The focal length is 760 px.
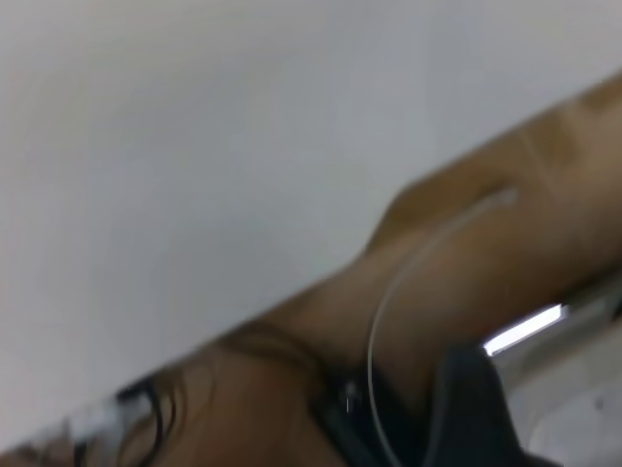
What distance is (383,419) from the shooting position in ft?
1.705

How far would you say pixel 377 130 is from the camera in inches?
17.08

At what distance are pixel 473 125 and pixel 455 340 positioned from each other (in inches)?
6.05

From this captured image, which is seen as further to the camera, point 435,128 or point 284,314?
point 284,314

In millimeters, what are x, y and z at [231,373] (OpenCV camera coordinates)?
(-54, 96, 523)

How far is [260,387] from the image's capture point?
525mm

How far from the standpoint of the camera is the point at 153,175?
0.434 m

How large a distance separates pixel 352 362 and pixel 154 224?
17.2 centimetres

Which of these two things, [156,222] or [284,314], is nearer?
[156,222]

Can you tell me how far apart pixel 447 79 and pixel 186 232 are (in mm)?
173

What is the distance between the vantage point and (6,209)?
434 mm

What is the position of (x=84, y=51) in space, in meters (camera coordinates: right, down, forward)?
(-0.128, -0.104, 0.437)

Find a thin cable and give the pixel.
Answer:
(382, 307)

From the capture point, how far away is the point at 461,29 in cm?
43.5

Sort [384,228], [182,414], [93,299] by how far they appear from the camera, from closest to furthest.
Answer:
[93,299]
[384,228]
[182,414]

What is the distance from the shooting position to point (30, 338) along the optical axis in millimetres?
431

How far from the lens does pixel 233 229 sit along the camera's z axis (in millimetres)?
432

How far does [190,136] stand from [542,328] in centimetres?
25.6
